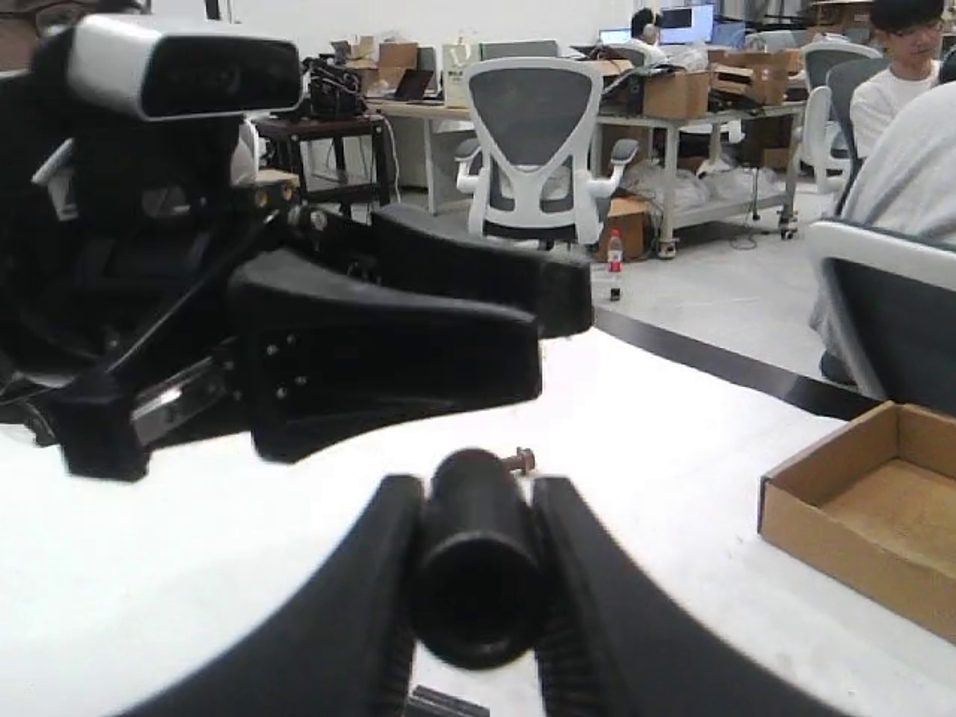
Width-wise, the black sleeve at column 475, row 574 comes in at 16mm.
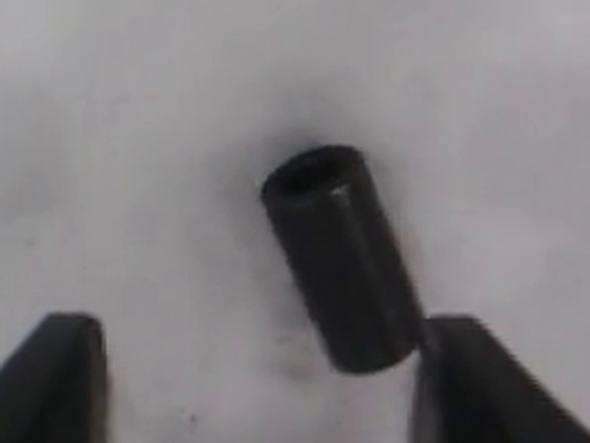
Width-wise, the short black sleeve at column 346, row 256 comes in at 17mm.
